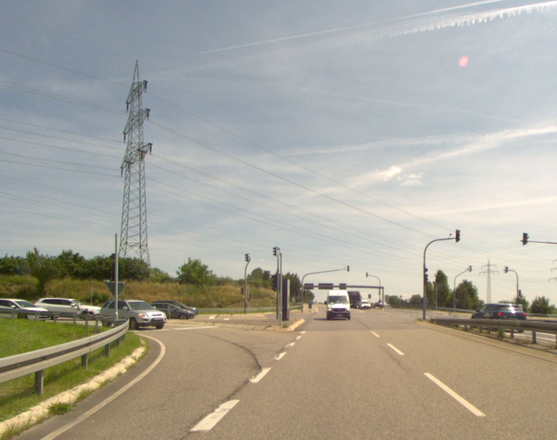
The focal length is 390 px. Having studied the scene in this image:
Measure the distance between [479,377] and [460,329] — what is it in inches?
457

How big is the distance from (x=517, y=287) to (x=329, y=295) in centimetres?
2726

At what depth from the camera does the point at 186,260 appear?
229 feet

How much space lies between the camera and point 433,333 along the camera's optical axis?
16.9 meters

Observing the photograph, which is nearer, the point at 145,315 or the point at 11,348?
the point at 11,348

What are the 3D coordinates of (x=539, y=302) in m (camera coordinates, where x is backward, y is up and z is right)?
(-70.84, -15.73, 52.88)

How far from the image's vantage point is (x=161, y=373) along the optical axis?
30.7ft

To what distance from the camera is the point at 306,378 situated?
26.7 feet

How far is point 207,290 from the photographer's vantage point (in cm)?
6358

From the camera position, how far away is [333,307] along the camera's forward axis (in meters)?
31.2

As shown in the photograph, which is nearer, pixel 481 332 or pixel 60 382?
pixel 60 382

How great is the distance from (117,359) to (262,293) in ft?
204

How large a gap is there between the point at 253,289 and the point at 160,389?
64.1 m

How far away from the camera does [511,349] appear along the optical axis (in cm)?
1038

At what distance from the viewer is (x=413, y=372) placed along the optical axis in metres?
7.93

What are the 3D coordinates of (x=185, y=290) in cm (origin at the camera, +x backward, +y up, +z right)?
(-6170, -1099, -1402)

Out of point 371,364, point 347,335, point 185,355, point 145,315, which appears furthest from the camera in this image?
point 145,315

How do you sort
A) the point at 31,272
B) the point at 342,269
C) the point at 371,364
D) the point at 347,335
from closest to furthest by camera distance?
1. the point at 371,364
2. the point at 347,335
3. the point at 342,269
4. the point at 31,272

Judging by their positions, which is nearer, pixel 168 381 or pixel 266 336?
pixel 168 381

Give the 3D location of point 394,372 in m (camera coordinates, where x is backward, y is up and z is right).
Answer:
(-8.12, -3.40, 2.65)

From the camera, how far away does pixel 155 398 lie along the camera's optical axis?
6901 millimetres

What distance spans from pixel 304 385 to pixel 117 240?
13211 millimetres

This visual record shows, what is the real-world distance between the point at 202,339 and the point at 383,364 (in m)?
10.1
